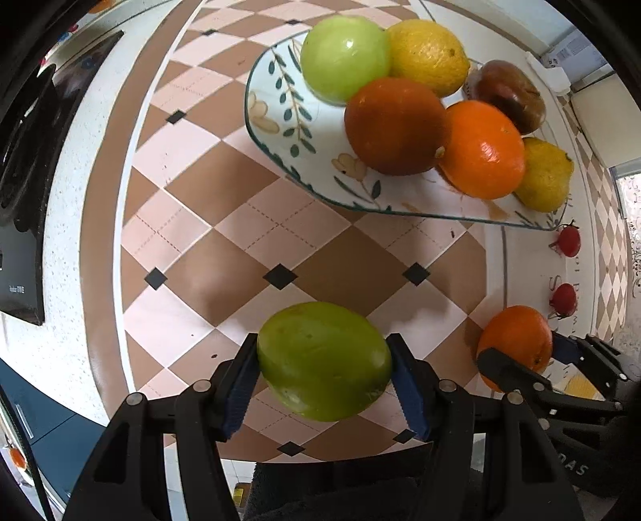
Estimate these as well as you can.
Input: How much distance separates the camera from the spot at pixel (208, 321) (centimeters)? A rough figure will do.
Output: 14
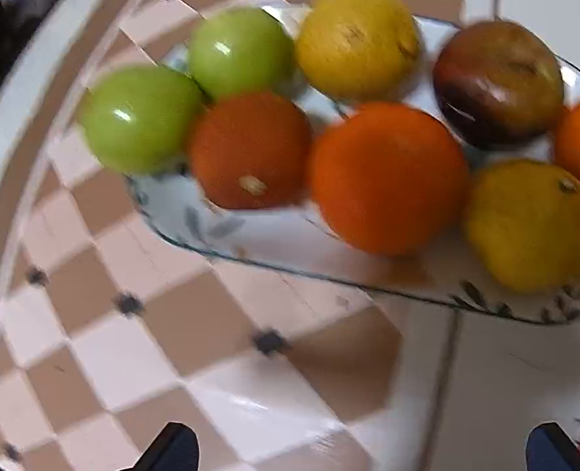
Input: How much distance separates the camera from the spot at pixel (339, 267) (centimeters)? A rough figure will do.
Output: 17
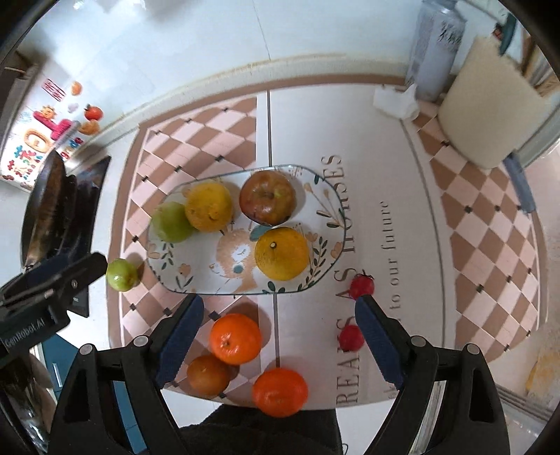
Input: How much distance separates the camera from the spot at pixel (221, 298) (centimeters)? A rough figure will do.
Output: 27
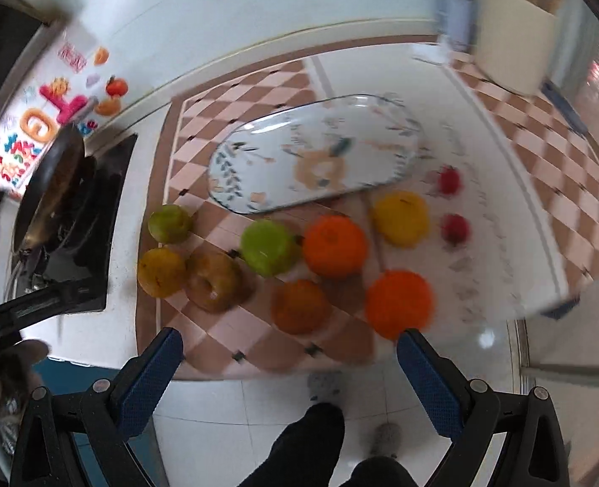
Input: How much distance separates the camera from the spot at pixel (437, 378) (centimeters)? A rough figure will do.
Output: 7
